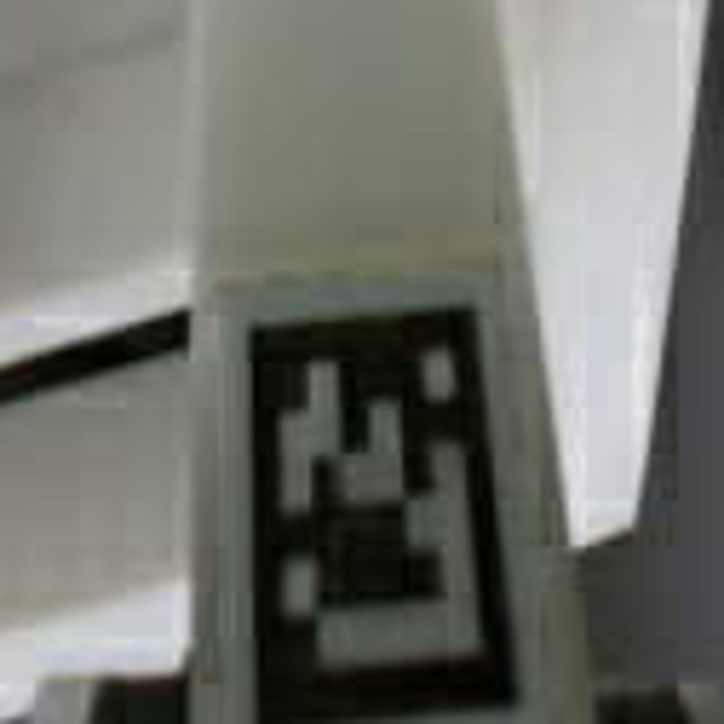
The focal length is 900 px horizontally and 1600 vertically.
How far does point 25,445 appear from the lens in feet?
0.588

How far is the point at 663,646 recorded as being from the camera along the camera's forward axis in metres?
0.280

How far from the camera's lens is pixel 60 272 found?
13.3 cm

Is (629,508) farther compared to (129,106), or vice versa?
(629,508)

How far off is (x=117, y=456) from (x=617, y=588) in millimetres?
146

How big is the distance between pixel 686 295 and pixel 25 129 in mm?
134

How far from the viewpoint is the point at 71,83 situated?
142mm

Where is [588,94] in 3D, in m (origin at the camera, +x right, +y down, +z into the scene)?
(0.030, -0.020, 0.119)

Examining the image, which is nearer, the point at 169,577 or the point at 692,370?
the point at 169,577

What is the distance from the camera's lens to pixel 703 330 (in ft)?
0.666

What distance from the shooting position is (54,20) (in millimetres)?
137

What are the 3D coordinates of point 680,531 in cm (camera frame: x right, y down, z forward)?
(8.4, 2.5, 24.6)

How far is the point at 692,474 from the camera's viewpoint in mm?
232

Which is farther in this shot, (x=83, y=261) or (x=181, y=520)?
(x=181, y=520)

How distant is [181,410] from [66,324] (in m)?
0.044

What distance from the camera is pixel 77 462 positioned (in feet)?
0.578

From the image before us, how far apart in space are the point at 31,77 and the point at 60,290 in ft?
0.076

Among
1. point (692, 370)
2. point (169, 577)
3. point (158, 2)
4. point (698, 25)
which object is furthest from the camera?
point (692, 370)

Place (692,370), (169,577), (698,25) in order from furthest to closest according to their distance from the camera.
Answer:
(692,370)
(169,577)
(698,25)

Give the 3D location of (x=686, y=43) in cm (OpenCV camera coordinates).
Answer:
(4.1, -2.3, 11.6)

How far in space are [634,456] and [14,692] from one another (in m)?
0.120

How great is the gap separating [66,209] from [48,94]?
0.54 inches

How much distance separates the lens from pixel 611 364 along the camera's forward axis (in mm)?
149
